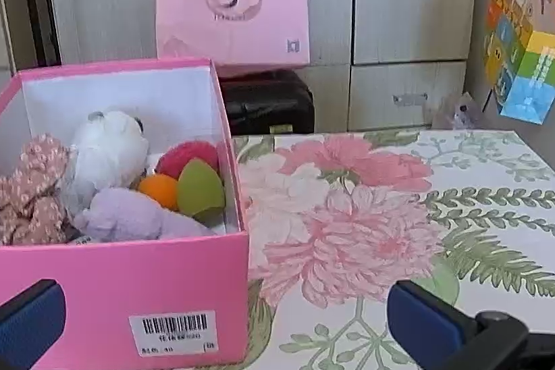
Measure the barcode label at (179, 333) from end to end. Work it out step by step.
Physical span ≈ 4.9 cm
Opposite edges: (134, 337), (216, 331)
Span in the image = √((216 − 134)² + (337 − 331)²) = 82 px
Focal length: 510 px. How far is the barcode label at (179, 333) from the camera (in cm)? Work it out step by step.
Distance from the camera = focal length × physical span / span in the image = 510 × 4.9 / 82 = 30.5 cm
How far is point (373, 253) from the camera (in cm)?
40.3
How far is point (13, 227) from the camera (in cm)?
36.3
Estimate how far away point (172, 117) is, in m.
0.52
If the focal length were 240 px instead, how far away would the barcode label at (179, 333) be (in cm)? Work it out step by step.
Distance from the camera = focal length × physical span / span in the image = 240 × 4.9 / 82 = 14.3 cm
